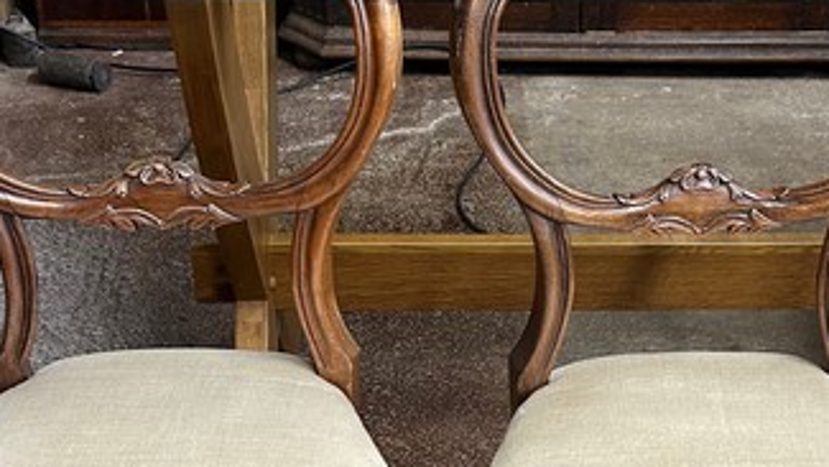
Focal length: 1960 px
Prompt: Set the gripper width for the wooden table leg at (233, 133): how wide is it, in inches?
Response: The wooden table leg at (233, 133): about 3.4 inches.

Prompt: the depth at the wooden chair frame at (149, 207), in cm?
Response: Roughly 159.1 centimeters.

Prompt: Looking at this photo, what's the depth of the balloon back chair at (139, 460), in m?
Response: Maybe 1.498 meters.

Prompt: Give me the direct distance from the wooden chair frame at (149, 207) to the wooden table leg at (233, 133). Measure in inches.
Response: roughly 17.5 inches

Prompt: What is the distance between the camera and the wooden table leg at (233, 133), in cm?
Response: The camera is 201.6 centimeters from the wooden table leg at (233, 133).

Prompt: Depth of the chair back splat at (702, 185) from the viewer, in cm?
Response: Close to 156.9 centimeters.

